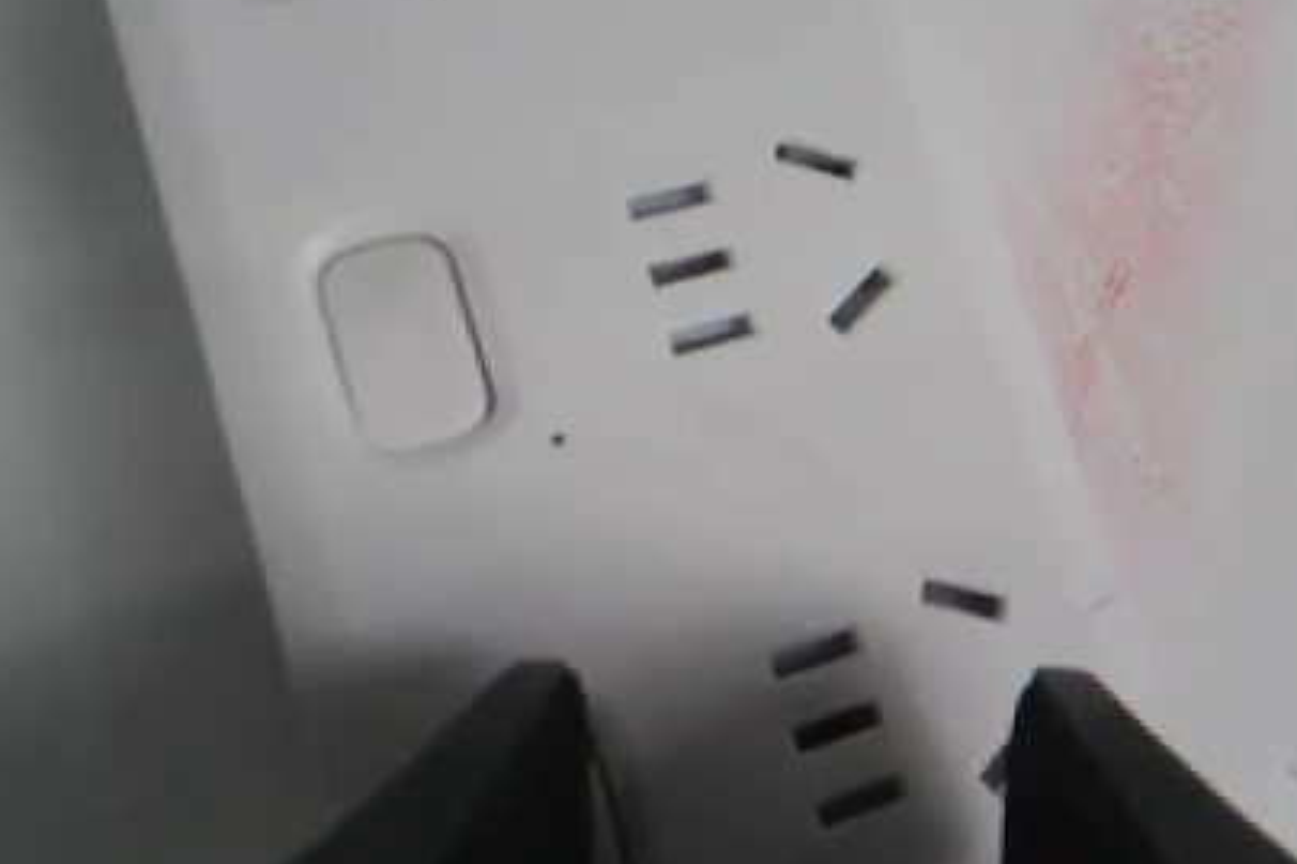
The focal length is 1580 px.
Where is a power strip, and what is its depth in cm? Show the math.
Position in the image: (611, 361)
Edge pixels: (251, 510), (986, 312)
Size in pixels = √((986 - 251)² + (510 - 312)²) = 761 px
Real size ≈ 6.6 cm
Depth = focal length · real size / size in pixels = 1580 · 6.6 / 761 = 13.7 cm
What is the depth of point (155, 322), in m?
0.156
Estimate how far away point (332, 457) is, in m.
0.129
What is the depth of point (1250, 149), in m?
0.190
